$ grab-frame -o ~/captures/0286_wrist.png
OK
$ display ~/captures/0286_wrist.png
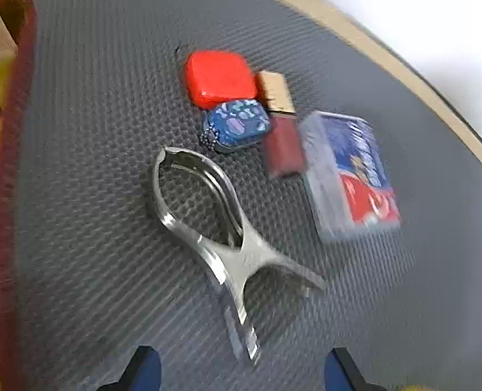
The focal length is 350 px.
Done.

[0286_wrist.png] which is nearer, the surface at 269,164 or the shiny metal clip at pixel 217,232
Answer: The shiny metal clip at pixel 217,232.
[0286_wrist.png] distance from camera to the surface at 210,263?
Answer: Around 19.5 centimetres.
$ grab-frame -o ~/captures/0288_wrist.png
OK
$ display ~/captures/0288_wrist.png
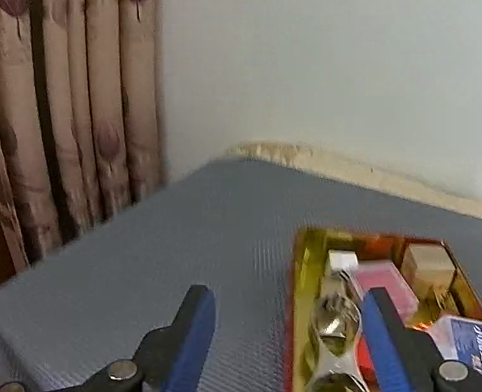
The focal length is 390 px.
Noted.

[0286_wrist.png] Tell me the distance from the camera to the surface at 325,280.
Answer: Around 23.4 centimetres.
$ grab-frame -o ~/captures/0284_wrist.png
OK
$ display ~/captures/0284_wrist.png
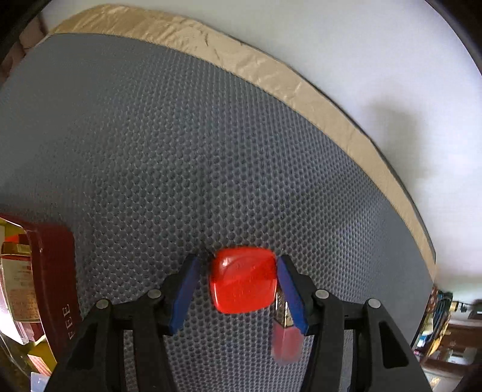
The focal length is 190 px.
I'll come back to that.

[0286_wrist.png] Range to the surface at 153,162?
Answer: Around 20.8 centimetres.
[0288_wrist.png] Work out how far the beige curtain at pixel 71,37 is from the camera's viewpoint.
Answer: Around 70.4 centimetres.
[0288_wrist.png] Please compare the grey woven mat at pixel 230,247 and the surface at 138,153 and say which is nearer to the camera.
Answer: The grey woven mat at pixel 230,247.
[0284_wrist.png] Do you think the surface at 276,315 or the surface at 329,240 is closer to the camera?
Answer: The surface at 276,315.
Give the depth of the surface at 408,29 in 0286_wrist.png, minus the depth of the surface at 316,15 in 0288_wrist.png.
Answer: -29.1 centimetres.
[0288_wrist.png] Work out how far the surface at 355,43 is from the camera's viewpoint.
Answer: Around 66.2 centimetres.
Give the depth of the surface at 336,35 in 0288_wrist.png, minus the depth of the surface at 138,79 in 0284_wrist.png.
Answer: 54.6 centimetres.
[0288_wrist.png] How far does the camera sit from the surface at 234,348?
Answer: Around 34.1 centimetres.
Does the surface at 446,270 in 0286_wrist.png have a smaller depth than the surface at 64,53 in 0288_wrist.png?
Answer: Yes.
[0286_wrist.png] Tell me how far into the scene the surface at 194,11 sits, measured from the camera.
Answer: Around 28.0 centimetres.
